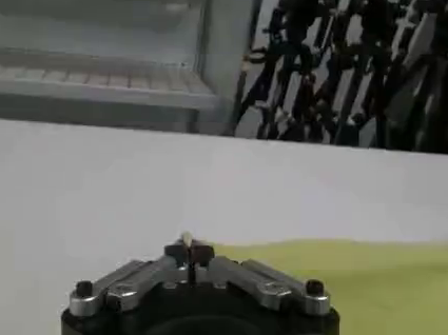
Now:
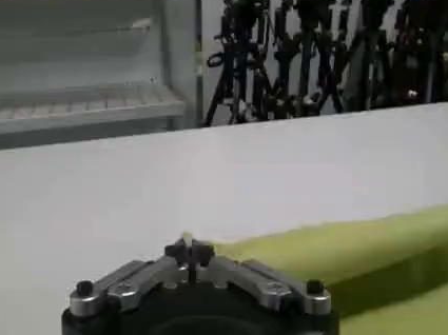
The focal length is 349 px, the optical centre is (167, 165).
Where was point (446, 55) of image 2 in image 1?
out of view
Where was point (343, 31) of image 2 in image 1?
[403, 50]
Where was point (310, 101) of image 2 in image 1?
[352, 121]
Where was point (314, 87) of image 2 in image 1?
[358, 107]
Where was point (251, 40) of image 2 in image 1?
[304, 41]
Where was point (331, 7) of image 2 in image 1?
[398, 22]
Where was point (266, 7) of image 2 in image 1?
[333, 6]
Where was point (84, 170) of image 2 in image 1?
[92, 169]
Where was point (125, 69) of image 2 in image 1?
[156, 47]
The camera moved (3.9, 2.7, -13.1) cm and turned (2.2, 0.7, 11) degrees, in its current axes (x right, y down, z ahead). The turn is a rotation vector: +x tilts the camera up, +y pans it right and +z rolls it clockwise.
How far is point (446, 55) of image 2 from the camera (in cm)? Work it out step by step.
Same point in image 1: out of view, so can't triangulate
Depth ~ 132.8 cm
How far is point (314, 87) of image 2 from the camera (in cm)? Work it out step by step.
Same point in image 1: (358, 107)
Lens distortion: small
With the camera's turn undone = (358, 107) rotated by (-2.2, -0.7, -11) degrees = (338, 87)
Shift in x = 338 - 314 = 24 px
Pixels from centre = 338 - 167 = 171 px
Depth = (focal length * move right - pixels from centre * move ahead) / shift = (349 * 3.9 - 171 * (-13.1)) / 24 = (1361.1 - (-2240.1)) / 24 = 3601.2 / 24 = 150.0 cm
